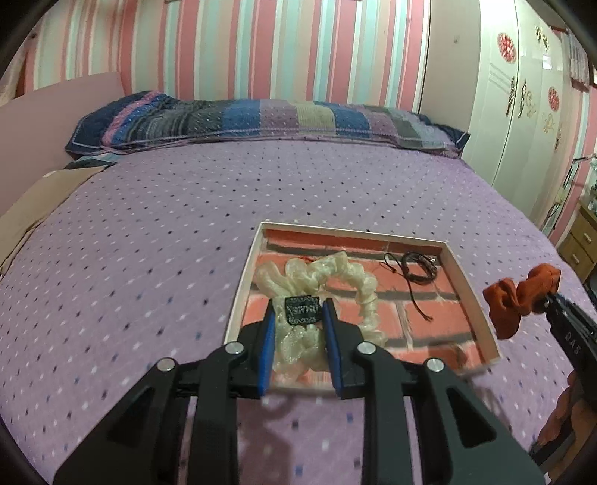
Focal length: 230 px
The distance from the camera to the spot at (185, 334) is 232 mm.
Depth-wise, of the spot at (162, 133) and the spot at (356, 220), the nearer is the spot at (356, 220).
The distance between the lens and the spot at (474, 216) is 511 mm.
